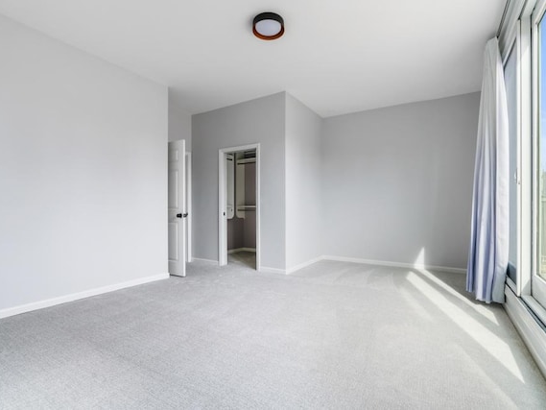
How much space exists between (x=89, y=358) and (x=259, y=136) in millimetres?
3604

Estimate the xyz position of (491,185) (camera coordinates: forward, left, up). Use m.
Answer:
(2.93, -2.21, 0.19)

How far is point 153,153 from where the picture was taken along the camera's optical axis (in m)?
4.00

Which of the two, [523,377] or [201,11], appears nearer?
[523,377]

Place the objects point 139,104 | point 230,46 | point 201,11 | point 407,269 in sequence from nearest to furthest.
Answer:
point 201,11 → point 230,46 → point 139,104 → point 407,269

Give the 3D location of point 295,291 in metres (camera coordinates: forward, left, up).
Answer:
(3.48, -0.26, -1.04)

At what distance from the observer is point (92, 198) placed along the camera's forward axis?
330 cm

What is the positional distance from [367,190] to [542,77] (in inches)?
126

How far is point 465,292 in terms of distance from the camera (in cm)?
340

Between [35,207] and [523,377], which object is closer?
[523,377]

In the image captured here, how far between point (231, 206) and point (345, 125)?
2941 mm

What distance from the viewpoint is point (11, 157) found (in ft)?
8.82

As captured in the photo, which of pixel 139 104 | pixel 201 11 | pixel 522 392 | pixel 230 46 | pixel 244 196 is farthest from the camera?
pixel 244 196

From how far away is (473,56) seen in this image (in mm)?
3400

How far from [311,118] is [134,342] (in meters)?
4.42

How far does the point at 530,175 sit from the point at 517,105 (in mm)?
636

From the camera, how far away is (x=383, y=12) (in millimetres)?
2626

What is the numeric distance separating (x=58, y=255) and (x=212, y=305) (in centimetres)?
171

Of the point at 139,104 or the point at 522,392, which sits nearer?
the point at 522,392

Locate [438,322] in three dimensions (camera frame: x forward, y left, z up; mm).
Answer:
(2552, -1453, -1032)

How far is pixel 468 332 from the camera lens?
2.33m

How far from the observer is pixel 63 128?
10.1 feet

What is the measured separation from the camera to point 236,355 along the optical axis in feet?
6.43
